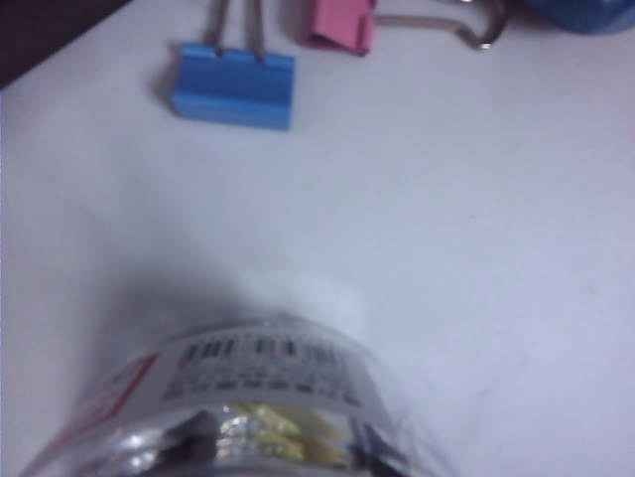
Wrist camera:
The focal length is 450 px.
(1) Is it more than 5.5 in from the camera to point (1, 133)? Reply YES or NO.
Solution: NO
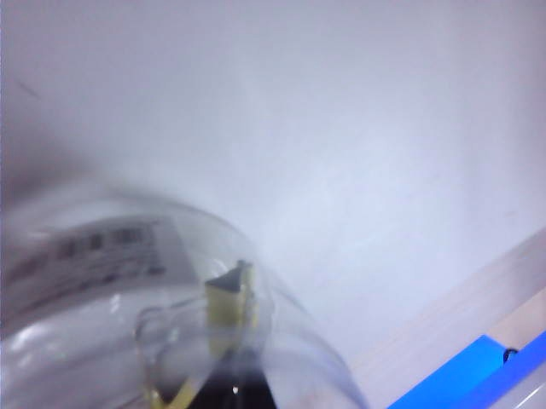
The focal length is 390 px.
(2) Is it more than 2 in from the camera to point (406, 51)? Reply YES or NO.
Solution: YES
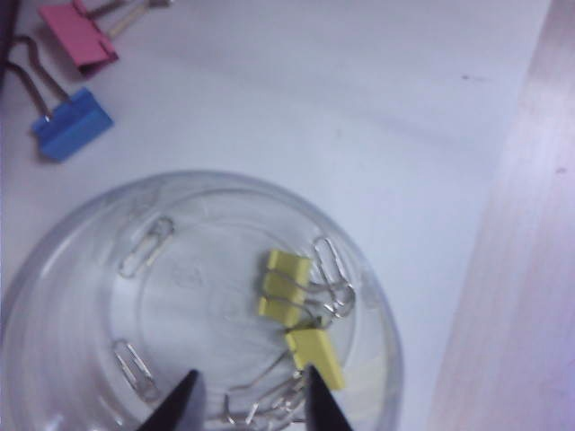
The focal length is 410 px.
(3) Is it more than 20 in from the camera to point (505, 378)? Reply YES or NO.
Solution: NO
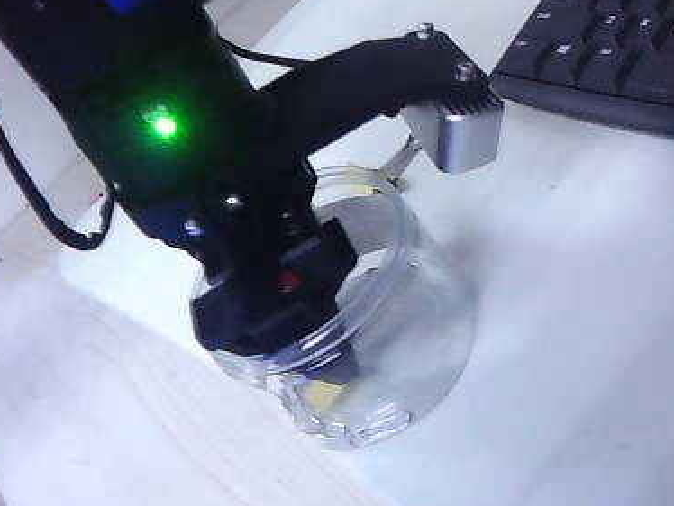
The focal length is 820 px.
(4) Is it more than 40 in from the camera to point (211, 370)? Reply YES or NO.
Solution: NO
